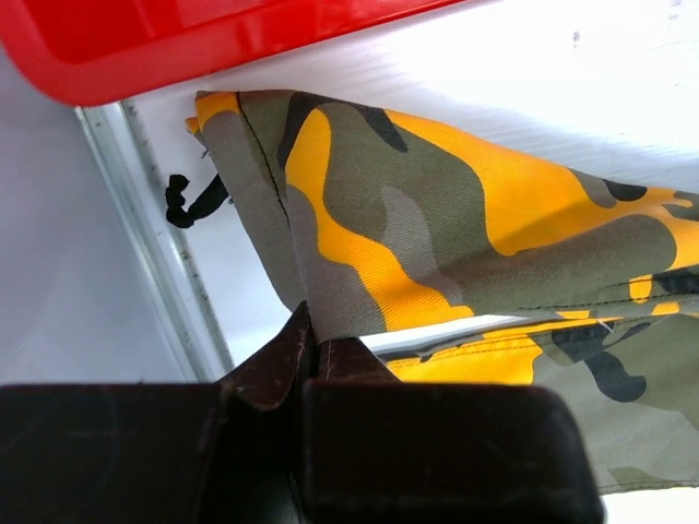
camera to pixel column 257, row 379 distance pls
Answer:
Somewhere near 8.2 centimetres.
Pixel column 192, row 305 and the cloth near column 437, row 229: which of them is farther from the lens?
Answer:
Pixel column 192, row 305 lies farther out.
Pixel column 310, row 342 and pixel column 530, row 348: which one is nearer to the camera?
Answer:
Should be pixel column 310, row 342.
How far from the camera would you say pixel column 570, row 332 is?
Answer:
Approximately 27.0 centimetres.
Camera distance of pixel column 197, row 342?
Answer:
It's 27.8 centimetres away.
